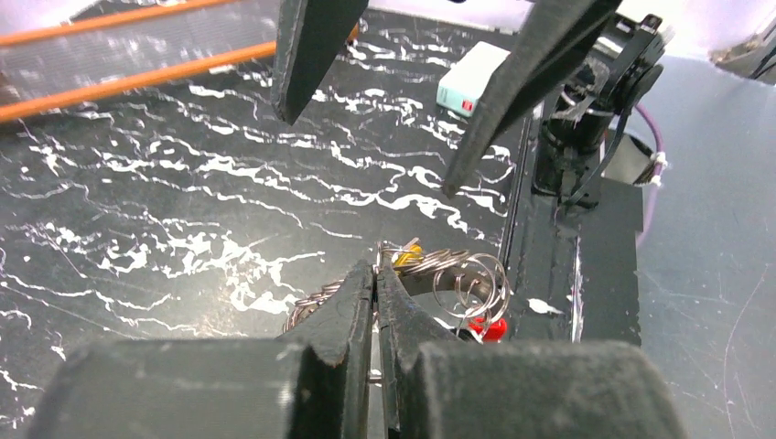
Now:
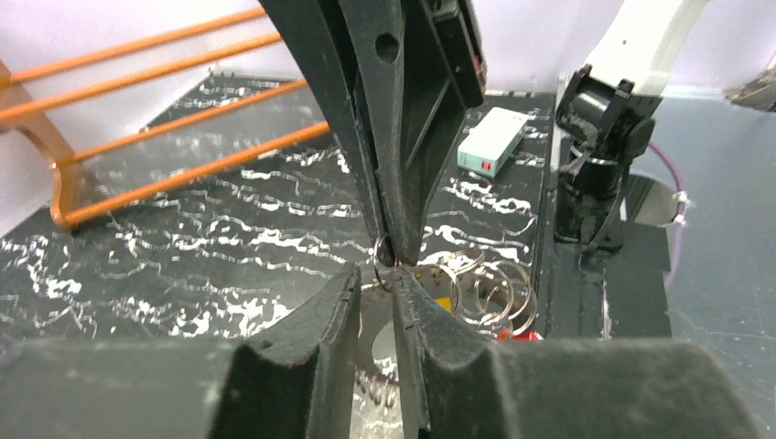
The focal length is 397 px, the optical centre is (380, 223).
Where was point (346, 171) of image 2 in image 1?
[312, 97]
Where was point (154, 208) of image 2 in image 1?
[80, 120]
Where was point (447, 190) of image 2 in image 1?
[423, 128]
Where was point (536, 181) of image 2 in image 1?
[517, 128]
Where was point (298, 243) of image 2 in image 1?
[255, 174]
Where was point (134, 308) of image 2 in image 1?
[53, 235]
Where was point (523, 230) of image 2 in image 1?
[501, 179]
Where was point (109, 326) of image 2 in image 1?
[22, 254]
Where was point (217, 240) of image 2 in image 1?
[158, 164]
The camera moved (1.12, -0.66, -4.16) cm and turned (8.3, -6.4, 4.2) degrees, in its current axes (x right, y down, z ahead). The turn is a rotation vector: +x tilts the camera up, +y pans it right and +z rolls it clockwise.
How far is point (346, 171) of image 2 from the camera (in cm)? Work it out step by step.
Same point in image 1: (312, 97)
Lens distortion: small
Without the rotation = (312, 97) rotated by (-8.3, 6.4, -4.2) degrees = (352, 163)
Disparity in y = 163 − 171 = -8 px, too small to triangulate
Estimated depth ≈ 57.3 cm
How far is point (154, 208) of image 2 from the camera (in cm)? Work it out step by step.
Same point in image 1: (80, 120)
Lens distortion: small
Without the rotation = (80, 120) rotated by (-8.3, 6.4, -4.2) degrees = (146, 203)
Disparity in x = 146 − 154 = -8 px, too small to triangulate
Estimated depth ≈ 56.0 cm
